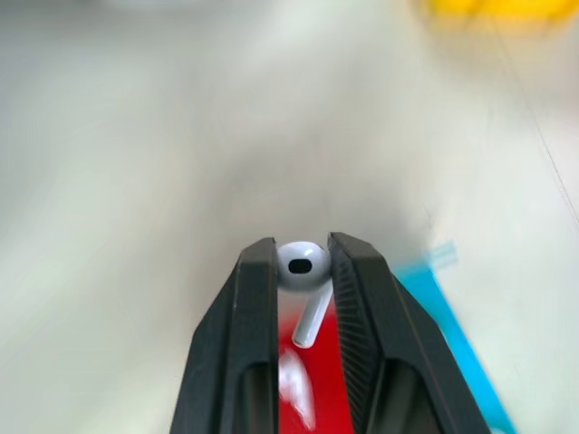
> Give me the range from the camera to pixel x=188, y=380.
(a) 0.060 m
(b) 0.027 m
a
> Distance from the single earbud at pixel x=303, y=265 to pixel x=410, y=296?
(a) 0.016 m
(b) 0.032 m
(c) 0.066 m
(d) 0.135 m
b
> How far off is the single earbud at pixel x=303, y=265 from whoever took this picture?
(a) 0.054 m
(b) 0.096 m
b
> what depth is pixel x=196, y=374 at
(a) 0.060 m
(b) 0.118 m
a
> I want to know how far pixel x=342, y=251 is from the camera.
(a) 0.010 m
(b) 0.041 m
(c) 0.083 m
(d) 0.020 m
c
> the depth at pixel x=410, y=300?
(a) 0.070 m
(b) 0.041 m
a
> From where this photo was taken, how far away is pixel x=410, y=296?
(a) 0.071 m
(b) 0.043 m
a
